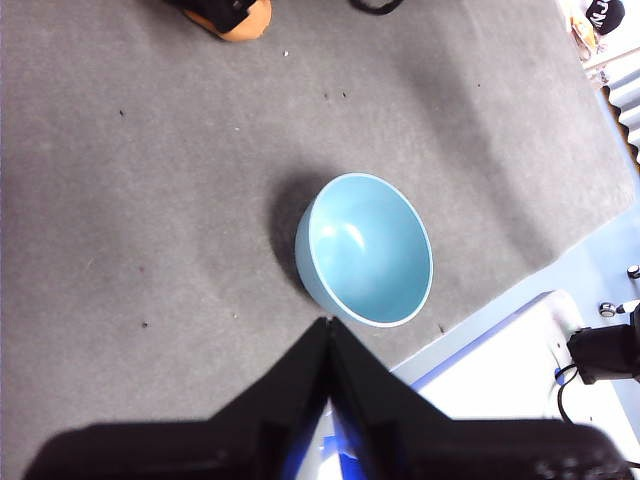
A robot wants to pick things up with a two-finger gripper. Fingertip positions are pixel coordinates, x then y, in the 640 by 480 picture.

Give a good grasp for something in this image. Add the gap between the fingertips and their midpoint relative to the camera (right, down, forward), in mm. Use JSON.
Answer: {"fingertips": [[266, 287], [334, 275]], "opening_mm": 59, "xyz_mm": [-18, 30, 332]}

